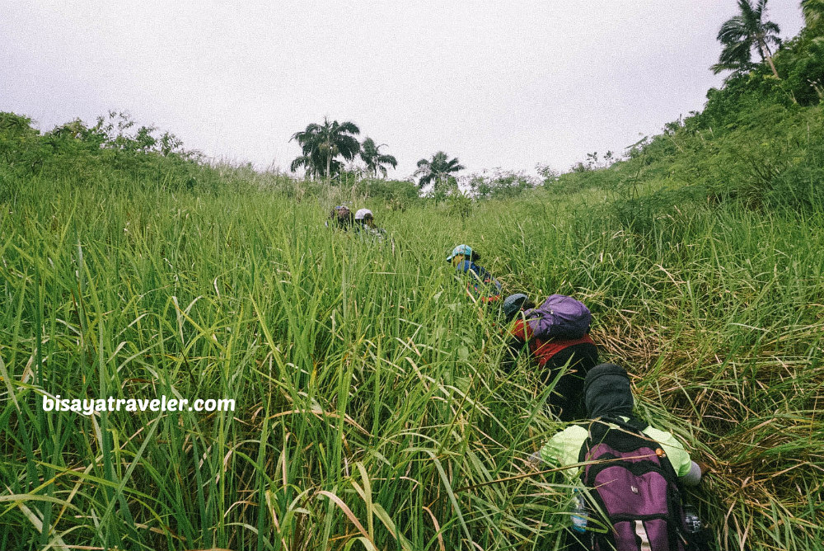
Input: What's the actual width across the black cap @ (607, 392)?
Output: 19 cm
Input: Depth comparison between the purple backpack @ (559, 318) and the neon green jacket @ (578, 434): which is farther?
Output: the purple backpack
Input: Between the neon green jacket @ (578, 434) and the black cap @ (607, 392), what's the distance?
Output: 28 cm
